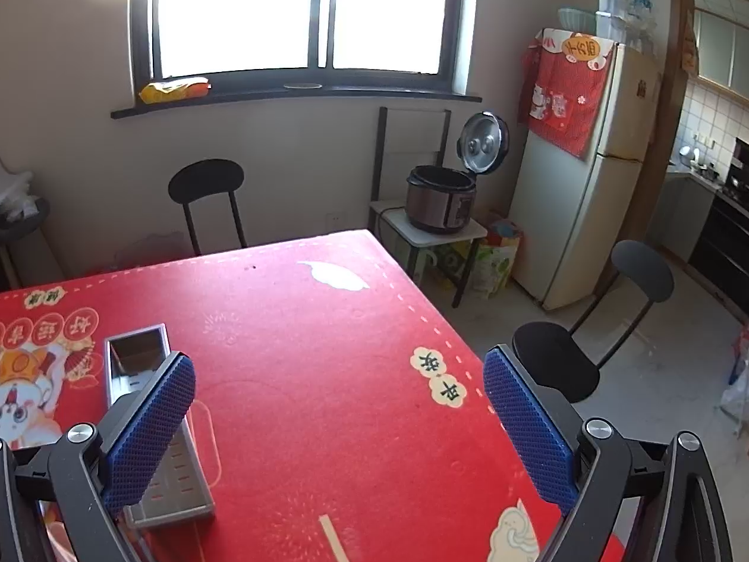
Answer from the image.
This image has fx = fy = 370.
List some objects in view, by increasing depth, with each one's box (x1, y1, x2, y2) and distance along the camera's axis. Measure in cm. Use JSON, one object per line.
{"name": "black chair", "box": [512, 240, 674, 403], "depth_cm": 89.4}
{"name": "black chair", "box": [168, 159, 247, 256], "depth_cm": 105.4}
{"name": "yellow snack bag", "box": [139, 77, 210, 104], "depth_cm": 108.9}
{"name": "red refrigerator cover", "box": [528, 29, 614, 158], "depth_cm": 122.8}
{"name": "rice cooker", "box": [405, 112, 509, 234], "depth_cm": 132.5}
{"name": "white refrigerator", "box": [509, 45, 661, 309], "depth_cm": 143.4}

